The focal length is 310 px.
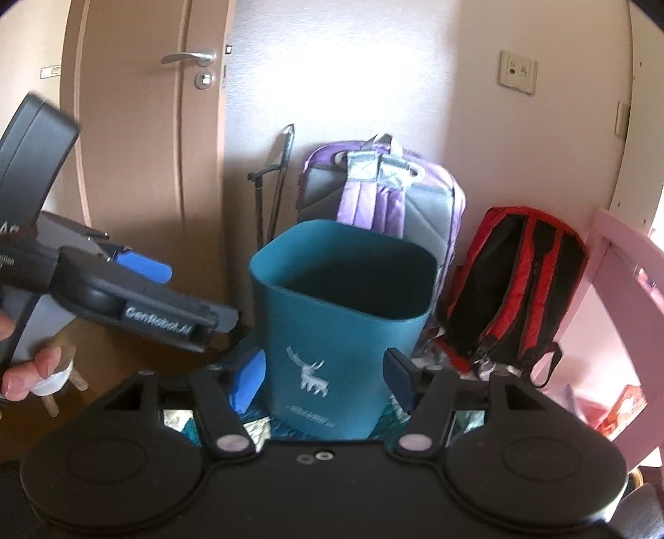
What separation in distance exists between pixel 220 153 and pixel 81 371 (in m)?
0.962

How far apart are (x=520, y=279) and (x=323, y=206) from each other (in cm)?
41.8

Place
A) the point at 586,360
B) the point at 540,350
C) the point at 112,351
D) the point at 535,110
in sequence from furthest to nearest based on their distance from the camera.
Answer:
the point at 112,351
the point at 586,360
the point at 540,350
the point at 535,110

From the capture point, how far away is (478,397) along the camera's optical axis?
0.080 metres

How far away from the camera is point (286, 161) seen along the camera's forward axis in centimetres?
73.2

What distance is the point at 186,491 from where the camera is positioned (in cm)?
4.0

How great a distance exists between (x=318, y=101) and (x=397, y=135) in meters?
0.208

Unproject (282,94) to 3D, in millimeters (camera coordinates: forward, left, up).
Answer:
(671, 114, 475)

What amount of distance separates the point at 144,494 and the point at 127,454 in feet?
0.042

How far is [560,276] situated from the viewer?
0.502 m

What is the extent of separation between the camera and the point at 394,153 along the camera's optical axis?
0.461 m

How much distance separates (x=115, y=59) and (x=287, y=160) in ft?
2.248

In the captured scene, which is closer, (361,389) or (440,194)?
(361,389)

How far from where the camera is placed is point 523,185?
0.537 metres

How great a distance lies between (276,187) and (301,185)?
242 mm

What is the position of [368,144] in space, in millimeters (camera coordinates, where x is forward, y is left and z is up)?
(471, -67, 226)

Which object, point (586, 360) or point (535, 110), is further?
point (586, 360)

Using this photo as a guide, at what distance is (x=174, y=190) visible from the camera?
2.605 feet

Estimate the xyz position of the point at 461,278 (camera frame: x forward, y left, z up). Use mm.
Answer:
(614, -284, 7)

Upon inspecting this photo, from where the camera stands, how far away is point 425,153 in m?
0.608

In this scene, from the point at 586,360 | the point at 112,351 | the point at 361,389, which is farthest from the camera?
the point at 112,351

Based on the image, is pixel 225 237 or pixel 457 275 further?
pixel 225 237

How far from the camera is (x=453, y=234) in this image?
50.7 centimetres
